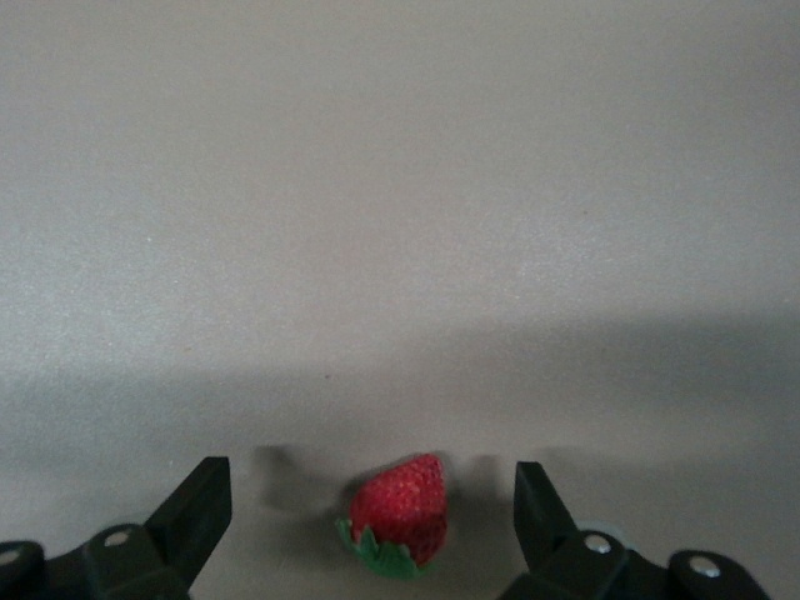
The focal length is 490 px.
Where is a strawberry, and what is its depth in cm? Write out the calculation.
Position in the image: (395, 528)
Opposite edges: (367, 564), (439, 462)
Span in pixels = sqrt((439 - 367)**2 + (564 - 462)**2) = 125 px
Actual span ~ 3.8 cm
Depth = focal length * actual span / span in pixels = 490 * 3.8 / 125 = 14.9 cm
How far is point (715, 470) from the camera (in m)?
0.16
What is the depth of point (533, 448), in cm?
16.2
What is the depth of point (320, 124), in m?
0.17
